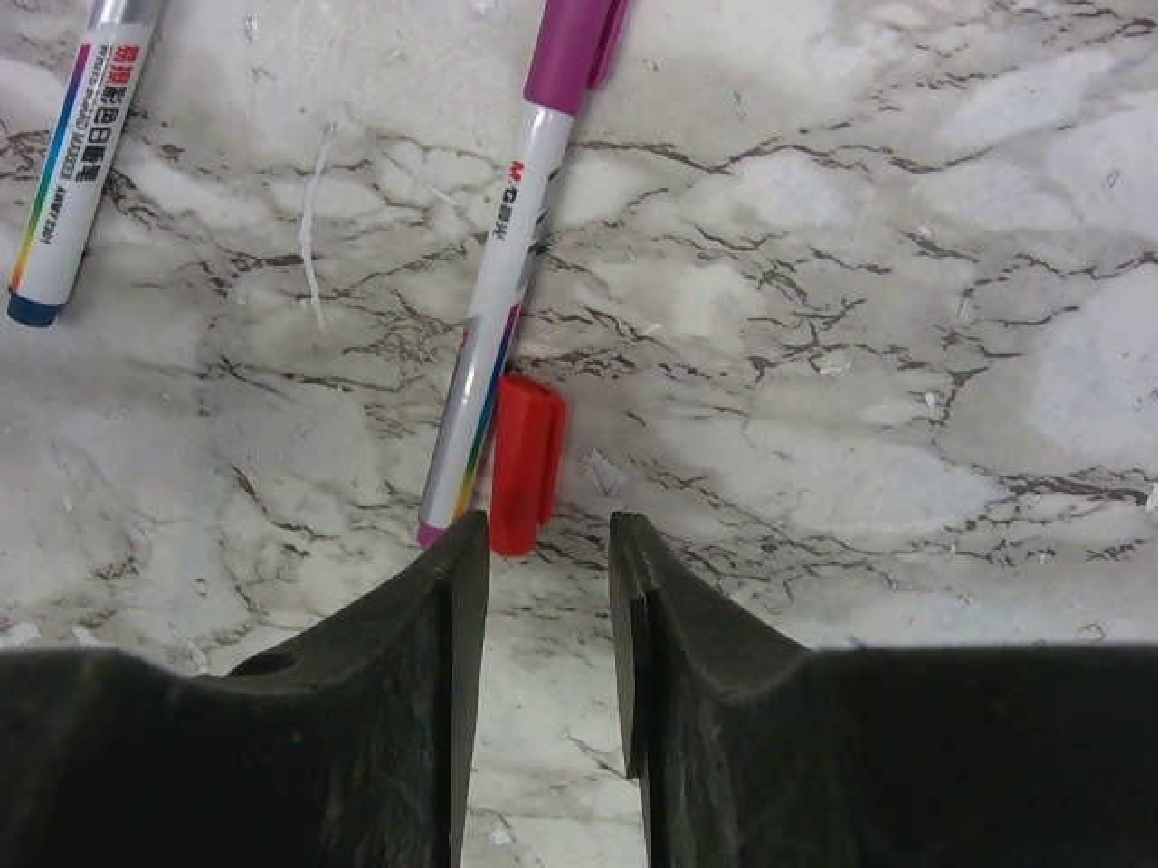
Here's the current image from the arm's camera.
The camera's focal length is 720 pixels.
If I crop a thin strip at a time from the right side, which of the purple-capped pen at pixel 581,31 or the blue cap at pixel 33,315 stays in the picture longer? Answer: the blue cap
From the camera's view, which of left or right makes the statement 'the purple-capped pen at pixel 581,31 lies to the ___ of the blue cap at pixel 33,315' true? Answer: right
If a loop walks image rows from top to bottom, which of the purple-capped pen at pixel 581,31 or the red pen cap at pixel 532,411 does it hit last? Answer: the red pen cap
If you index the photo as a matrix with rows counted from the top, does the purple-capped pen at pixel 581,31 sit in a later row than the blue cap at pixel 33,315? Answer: no
